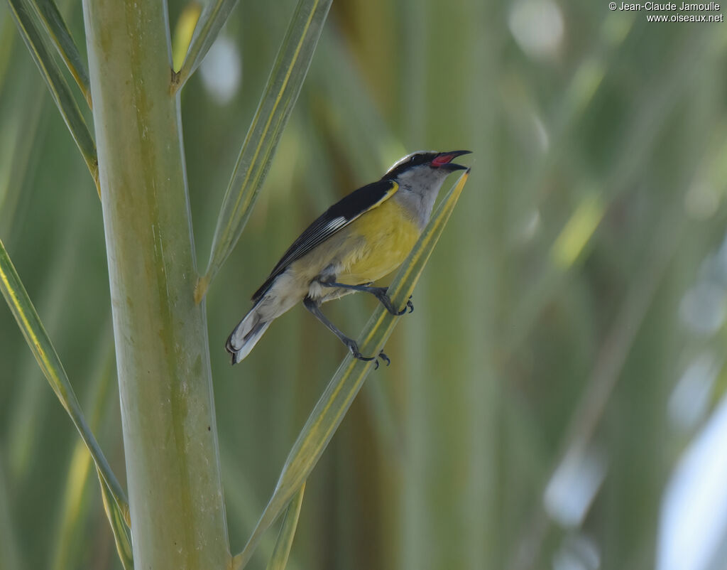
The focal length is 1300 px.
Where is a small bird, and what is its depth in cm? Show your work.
Pixel: (351, 249)
Edge pixels: (231, 354), (468, 151)
Size in pixels = √((468 - 231)² + (354 - 151)²) = 312 px
Actual size ≈ 10.5 cm
Depth = focal length × actual size / size in pixels = 1300 × 10.5 / 312 = 43.8 cm
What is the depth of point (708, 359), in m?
0.40
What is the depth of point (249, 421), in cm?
46.2
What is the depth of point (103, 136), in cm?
26.7
